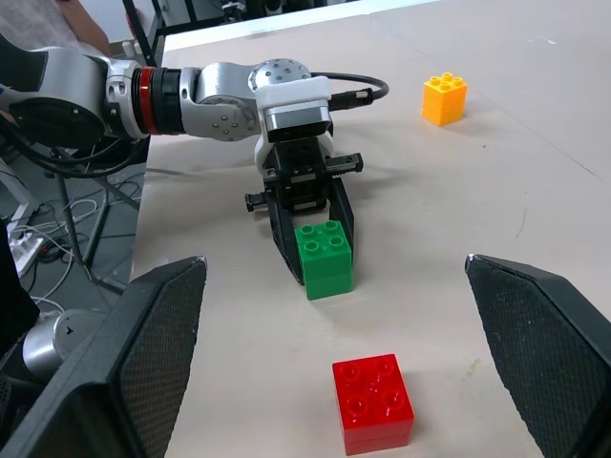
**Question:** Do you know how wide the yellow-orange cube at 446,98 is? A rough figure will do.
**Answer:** Width-wise, the yellow-orange cube at 446,98 comes in at 42 millimetres.

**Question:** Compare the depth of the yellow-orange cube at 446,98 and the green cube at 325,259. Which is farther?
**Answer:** Comparing how far the yellow-orange cube at 446,98 and the green cube at 325,259 are from the camera, the farther is the yellow-orange cube.

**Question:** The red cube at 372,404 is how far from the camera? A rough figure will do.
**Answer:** From where the picture was taken, the red cube at 372,404 is about 169 millimetres away.

